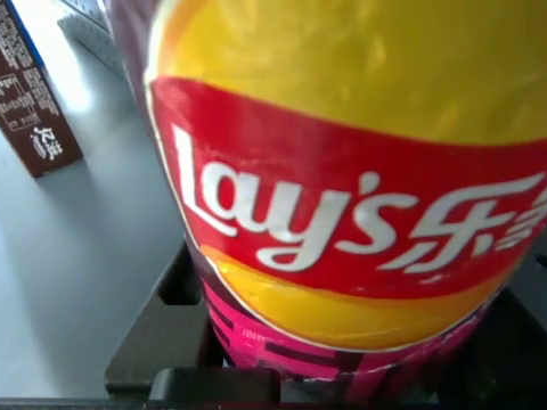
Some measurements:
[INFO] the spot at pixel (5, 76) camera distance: 26.4 centimetres.
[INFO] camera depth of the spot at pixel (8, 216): 30.2 centimetres.
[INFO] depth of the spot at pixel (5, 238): 28.8 centimetres.
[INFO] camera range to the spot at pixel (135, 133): 36.0 centimetres.
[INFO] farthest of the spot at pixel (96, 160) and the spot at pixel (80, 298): The spot at pixel (96, 160).
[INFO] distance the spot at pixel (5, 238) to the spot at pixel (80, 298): 9.6 centimetres.
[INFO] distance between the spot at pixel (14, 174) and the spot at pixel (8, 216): 5.2 centimetres.
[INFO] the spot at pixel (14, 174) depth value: 33.5 centimetres.
